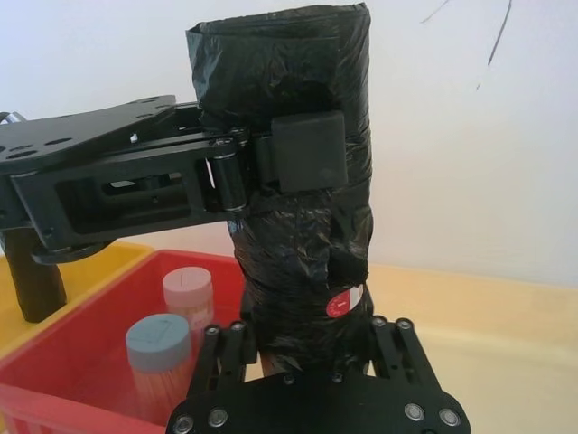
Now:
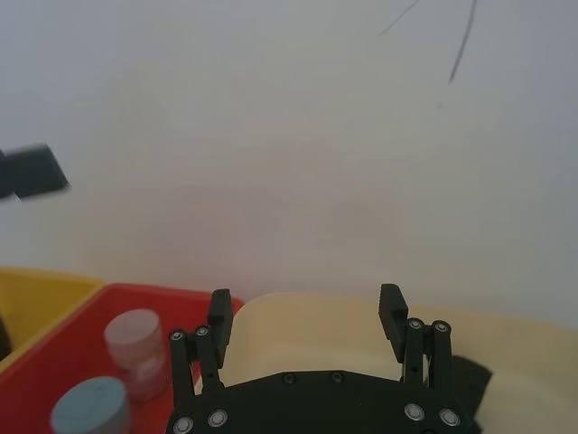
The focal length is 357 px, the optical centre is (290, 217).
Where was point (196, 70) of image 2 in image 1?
hidden
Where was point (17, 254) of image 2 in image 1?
hidden
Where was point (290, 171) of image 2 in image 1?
hidden
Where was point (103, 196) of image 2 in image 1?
hidden
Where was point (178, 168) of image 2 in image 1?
hidden
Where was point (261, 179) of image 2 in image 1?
hidden
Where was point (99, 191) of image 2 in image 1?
hidden
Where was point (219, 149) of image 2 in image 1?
hidden
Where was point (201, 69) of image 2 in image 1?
hidden
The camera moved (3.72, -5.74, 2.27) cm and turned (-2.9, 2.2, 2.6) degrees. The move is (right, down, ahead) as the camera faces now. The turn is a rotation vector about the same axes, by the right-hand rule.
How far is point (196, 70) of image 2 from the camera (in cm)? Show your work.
Same point in image 1: hidden, so can't triangulate
Depth by eye ≈ 37.3 cm
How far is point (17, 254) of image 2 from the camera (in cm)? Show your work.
Same point in image 1: hidden, so can't triangulate
Depth by eye ≈ 52.5 cm
